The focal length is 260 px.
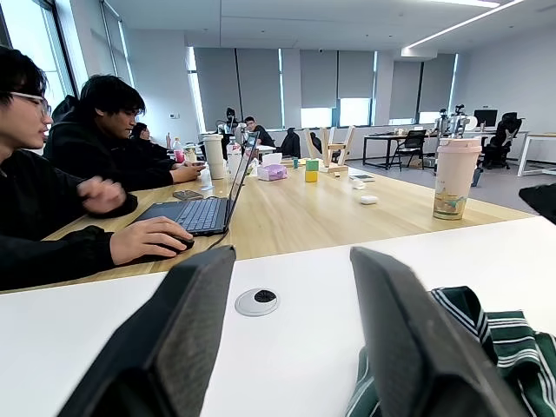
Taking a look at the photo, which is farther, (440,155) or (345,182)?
(345,182)

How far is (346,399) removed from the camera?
0.689ft

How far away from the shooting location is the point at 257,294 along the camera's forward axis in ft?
1.12

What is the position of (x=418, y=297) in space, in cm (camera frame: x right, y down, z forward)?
(3.3, 1.8, 6.5)

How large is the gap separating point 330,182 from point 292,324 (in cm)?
73.9

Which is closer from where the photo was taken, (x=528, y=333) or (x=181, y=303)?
(x=181, y=303)

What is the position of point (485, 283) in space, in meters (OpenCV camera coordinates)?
(0.271, 0.078, 0.355)

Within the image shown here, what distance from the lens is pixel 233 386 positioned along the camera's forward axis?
8.81 inches

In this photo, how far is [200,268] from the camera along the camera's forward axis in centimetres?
7.3

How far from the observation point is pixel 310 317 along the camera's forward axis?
30.0 centimetres

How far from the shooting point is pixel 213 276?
0.08 m

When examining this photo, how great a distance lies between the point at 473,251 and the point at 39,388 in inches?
22.89

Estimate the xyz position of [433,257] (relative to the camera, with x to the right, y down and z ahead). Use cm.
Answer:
(24.0, 5.0, 42.4)

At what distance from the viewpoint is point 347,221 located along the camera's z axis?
23.38 inches

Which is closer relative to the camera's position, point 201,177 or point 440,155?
point 440,155

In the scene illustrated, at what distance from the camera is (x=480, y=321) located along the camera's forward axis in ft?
0.64

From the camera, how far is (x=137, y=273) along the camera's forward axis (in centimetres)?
41.2

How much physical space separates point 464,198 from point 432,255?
0.764ft

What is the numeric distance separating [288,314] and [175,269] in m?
0.25

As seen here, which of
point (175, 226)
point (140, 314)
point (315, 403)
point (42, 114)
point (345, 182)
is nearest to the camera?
point (140, 314)

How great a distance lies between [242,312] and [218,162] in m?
0.89

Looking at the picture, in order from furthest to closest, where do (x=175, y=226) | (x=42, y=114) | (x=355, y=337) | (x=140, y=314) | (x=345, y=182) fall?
(x=345, y=182), (x=42, y=114), (x=175, y=226), (x=355, y=337), (x=140, y=314)

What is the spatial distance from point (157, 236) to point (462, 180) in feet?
2.03
